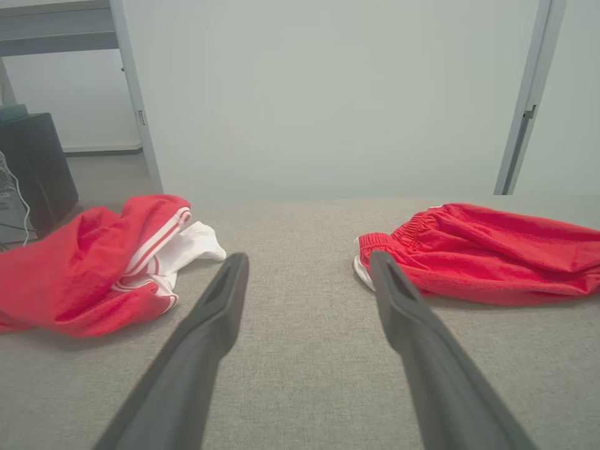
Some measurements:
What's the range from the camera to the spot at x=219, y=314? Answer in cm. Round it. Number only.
8
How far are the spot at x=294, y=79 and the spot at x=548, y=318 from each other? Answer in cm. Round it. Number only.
69
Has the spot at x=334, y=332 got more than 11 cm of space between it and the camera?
Yes
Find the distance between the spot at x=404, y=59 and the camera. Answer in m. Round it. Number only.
0.72
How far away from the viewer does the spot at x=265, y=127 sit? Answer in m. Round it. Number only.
0.79
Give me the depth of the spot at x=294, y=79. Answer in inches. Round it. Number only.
29
